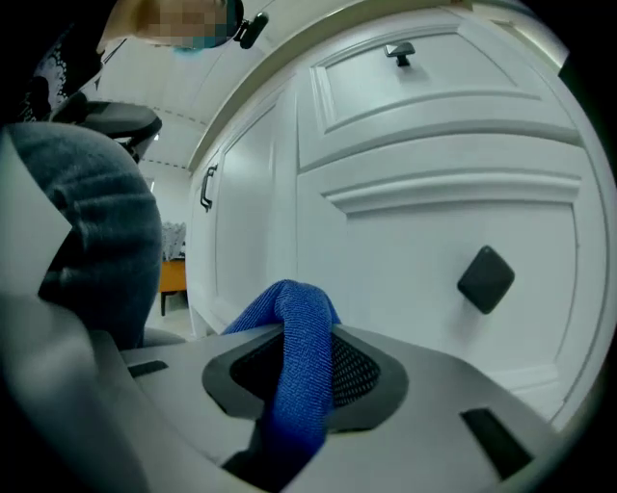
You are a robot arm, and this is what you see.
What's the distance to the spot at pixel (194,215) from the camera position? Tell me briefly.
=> Estimated at 45.1 centimetres.
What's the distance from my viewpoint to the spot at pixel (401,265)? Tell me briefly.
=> It's roughly 9.0 centimetres from the lens.
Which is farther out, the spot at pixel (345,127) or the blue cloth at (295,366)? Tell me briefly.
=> The spot at pixel (345,127) is the farther one.
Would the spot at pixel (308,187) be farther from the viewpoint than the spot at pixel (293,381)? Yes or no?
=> yes
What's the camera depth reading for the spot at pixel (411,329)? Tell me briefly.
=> Somewhere near 8.3 centimetres.
